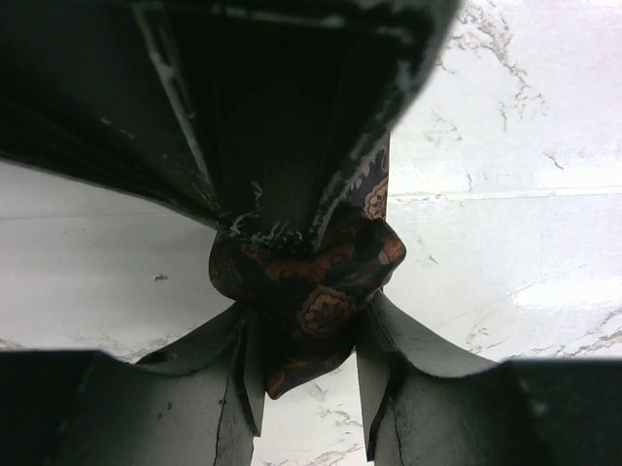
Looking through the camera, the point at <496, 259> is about 16.6 centimeters away.
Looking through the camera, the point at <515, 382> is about 3.5 centimeters away.
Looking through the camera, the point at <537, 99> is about 14.0 centimeters away.
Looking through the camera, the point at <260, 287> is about 10.3 centimeters away.
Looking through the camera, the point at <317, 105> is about 4.8 centimeters away.
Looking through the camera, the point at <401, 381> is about 6.6 centimeters away.
